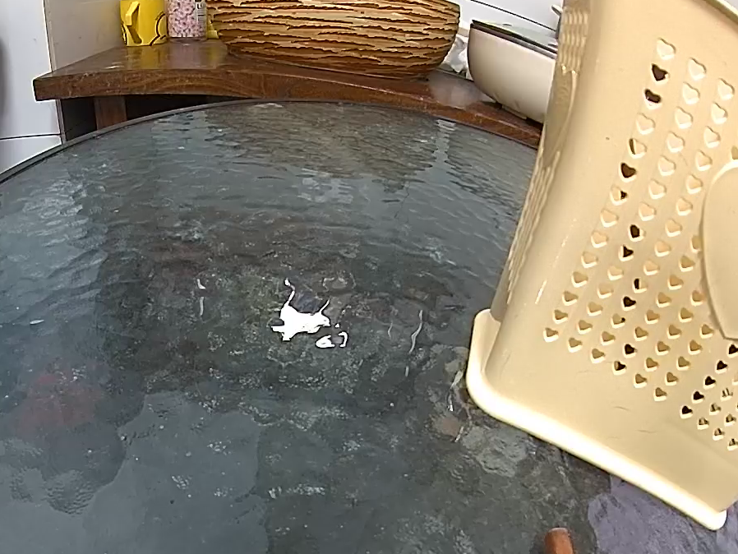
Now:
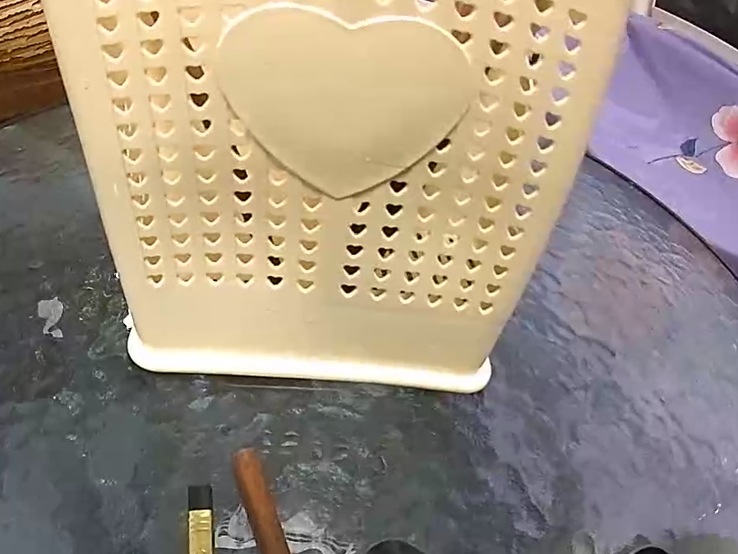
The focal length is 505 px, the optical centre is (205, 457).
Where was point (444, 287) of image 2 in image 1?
out of view
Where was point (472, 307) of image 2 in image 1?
out of view
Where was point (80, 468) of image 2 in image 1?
[418, 491]
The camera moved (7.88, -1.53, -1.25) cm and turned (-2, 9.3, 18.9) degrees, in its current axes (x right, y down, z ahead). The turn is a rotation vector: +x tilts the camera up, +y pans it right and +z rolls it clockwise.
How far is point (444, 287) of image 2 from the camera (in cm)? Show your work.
Match in image 1: out of view, so can't triangulate
Estimated depth ~ 12.9 cm
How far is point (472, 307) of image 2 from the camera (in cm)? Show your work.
Match in image 1: out of view, so can't triangulate
Estimated depth ~ 13.4 cm
